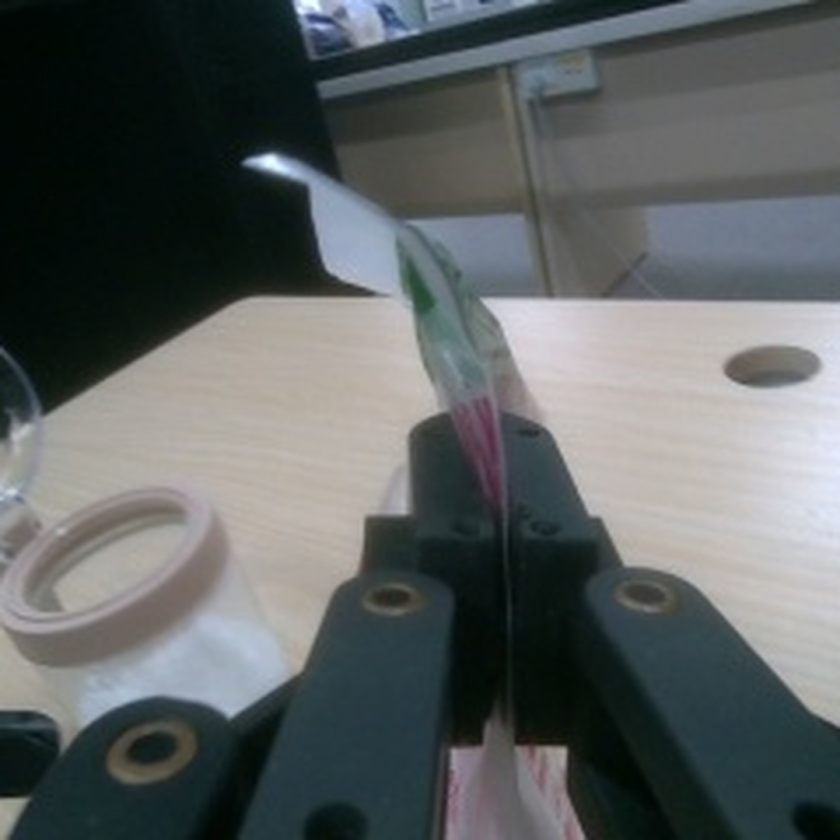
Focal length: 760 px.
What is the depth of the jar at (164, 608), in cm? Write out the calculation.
True size ≈ 7.2 cm
Endpoints: (41, 667), (243, 571)
Apparent size = √((243 - 41)² + (667 - 571)²) = 224 px
Distance from the camera = focal length × true size / apparent size = 760 × 7.2 / 224 = 24.4 cm
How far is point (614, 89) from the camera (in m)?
1.600
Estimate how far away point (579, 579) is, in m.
0.077
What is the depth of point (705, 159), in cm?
158.2
